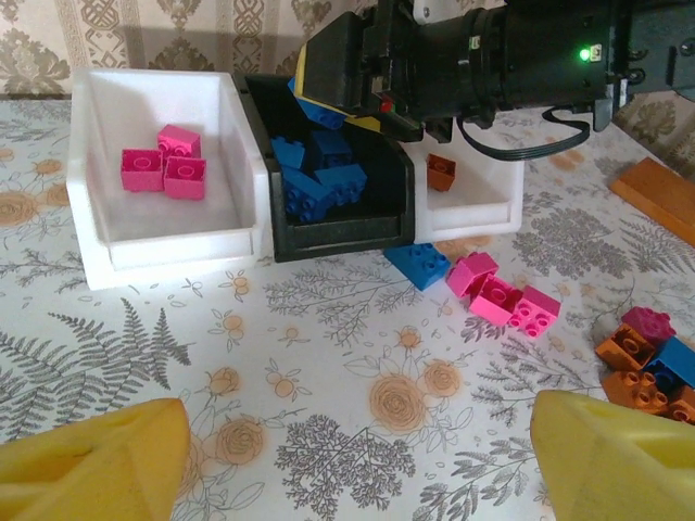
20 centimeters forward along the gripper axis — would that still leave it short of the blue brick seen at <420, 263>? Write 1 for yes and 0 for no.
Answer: 1
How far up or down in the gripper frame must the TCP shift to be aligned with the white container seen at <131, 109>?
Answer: up by 3.3 centimeters
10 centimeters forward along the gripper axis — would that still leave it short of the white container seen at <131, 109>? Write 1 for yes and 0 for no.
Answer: 1
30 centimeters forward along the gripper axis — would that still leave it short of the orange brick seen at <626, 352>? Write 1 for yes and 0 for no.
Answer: 0
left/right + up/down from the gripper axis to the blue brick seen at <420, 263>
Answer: right by 5.6 centimeters, down by 8.6 centimeters
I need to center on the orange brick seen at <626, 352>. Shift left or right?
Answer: right
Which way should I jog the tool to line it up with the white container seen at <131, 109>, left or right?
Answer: left
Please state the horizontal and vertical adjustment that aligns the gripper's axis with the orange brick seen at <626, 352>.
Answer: right by 22.3 centimeters, down by 14.6 centimeters
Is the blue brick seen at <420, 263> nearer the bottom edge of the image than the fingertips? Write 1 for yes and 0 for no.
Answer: 0
